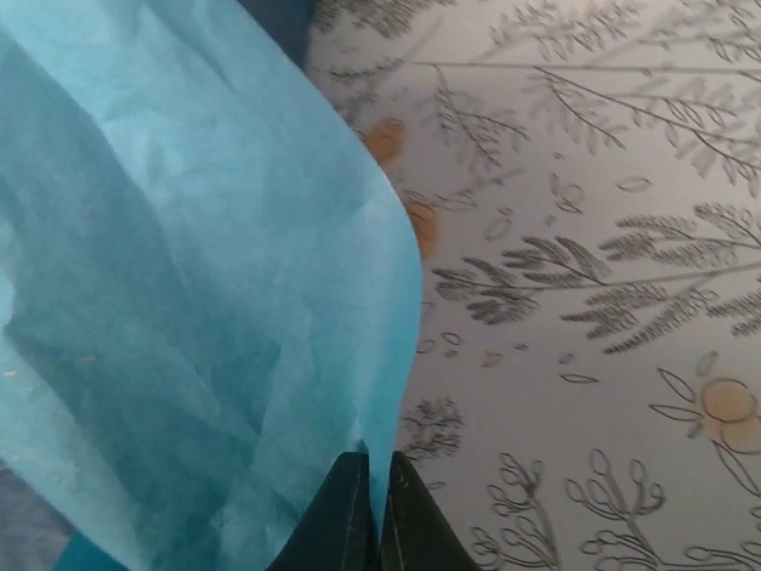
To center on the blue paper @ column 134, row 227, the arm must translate left.
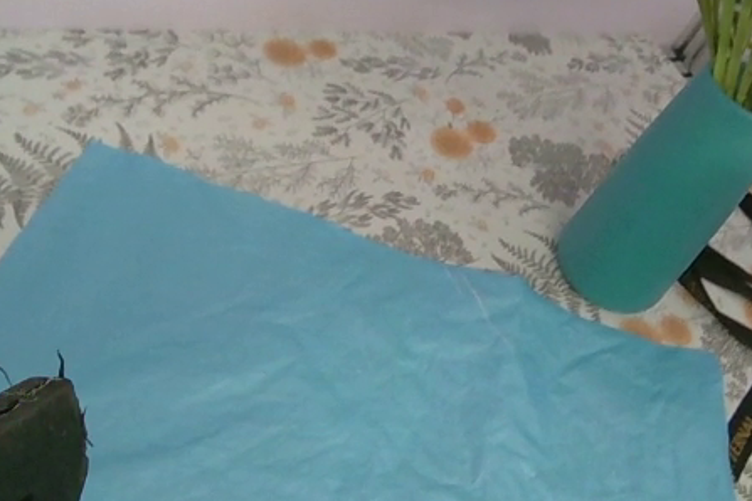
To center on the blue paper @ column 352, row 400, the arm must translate left.
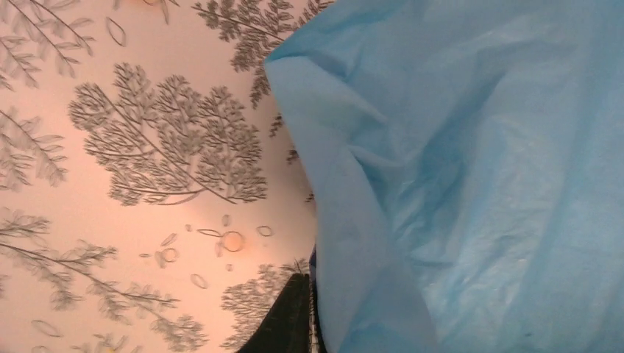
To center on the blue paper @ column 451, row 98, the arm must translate right.
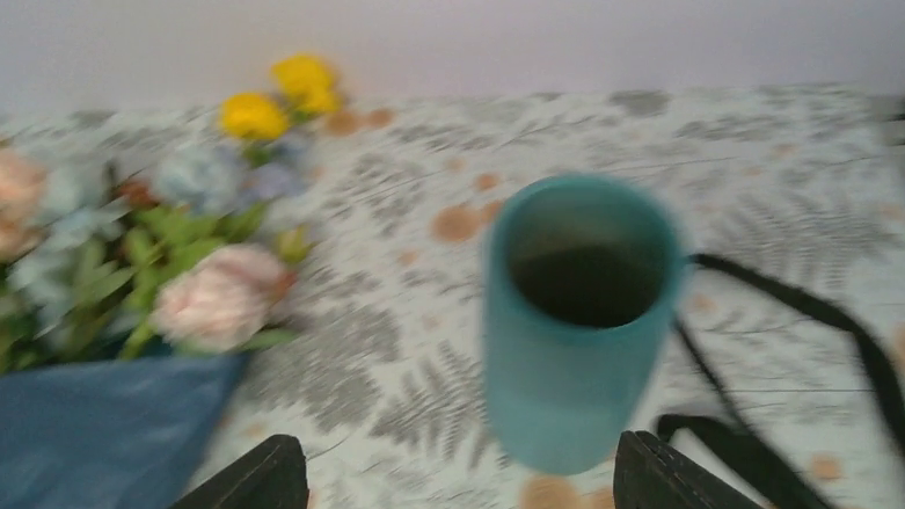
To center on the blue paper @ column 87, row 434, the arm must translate left.
